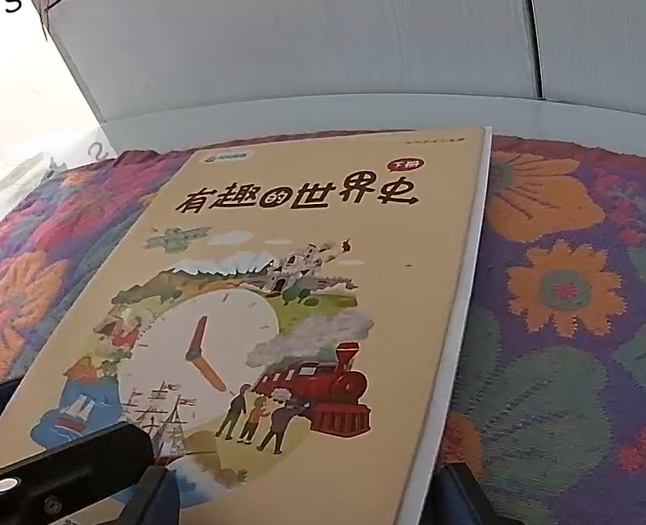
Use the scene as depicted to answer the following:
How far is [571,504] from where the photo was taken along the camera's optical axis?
9.7cm

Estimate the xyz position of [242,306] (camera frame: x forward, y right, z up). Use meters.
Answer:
(0.174, -0.029, -0.015)

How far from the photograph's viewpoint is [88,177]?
1.228ft

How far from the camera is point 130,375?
16.4 centimetres

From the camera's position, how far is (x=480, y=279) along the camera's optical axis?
16.4 centimetres

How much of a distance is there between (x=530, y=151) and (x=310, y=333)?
15.0 cm

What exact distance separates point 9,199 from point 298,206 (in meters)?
0.435

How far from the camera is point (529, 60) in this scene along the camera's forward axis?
0.277m

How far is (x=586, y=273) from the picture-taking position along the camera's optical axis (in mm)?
151

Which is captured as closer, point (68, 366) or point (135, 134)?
point (68, 366)

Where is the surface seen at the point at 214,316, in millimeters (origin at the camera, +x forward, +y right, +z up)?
(175, -39, -19)

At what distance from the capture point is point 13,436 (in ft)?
0.506

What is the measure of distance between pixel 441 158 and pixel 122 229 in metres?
0.178

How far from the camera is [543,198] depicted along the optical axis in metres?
0.190

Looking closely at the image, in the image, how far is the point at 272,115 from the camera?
36.5 cm

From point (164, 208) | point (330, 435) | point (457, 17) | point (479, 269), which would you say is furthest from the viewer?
point (457, 17)

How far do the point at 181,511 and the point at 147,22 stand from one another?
430mm

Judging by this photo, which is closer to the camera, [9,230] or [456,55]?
[456,55]

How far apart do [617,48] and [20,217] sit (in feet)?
1.487

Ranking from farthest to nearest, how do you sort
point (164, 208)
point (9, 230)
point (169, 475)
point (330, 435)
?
point (9, 230), point (164, 208), point (330, 435), point (169, 475)

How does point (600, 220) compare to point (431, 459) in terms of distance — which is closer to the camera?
point (431, 459)

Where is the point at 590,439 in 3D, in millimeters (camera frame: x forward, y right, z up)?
(109, 71, -43)

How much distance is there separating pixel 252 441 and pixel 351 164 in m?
0.141
